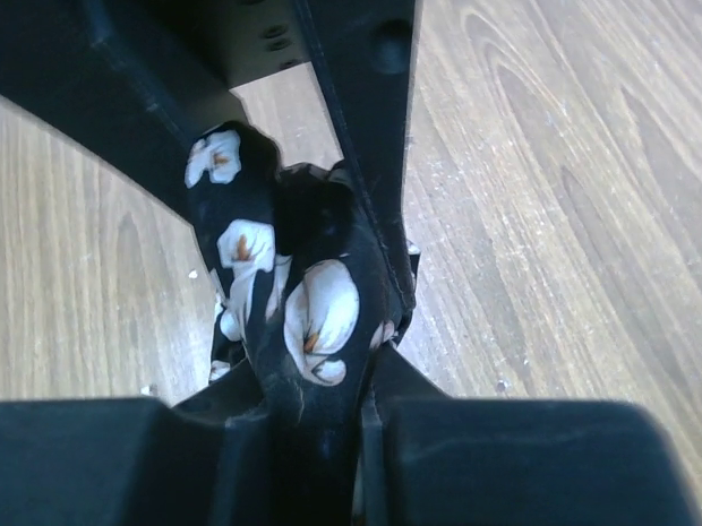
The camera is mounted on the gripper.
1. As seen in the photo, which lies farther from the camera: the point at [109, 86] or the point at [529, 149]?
point at [529, 149]
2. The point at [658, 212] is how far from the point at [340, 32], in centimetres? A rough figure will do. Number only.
29
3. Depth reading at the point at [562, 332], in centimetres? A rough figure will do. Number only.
25
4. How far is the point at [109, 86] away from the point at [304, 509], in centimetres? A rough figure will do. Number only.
7
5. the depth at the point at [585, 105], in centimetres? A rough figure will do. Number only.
31
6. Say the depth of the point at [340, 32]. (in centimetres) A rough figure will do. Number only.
7
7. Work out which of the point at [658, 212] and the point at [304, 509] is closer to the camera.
point at [304, 509]
